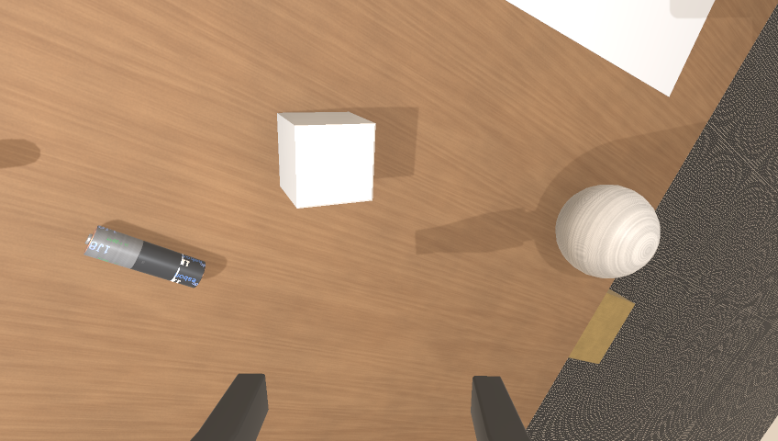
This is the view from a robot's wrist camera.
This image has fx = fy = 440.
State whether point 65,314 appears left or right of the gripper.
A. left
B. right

A.

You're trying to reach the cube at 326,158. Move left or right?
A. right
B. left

B.

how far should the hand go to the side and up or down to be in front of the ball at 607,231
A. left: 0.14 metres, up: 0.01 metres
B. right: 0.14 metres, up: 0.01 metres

B.

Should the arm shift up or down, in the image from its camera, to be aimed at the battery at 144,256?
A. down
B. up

B.

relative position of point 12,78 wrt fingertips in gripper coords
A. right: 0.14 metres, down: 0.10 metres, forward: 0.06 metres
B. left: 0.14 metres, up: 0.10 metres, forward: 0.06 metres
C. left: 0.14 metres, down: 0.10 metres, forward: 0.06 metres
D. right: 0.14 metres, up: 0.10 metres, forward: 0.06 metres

B.

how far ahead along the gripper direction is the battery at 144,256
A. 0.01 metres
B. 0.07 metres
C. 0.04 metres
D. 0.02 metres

B.

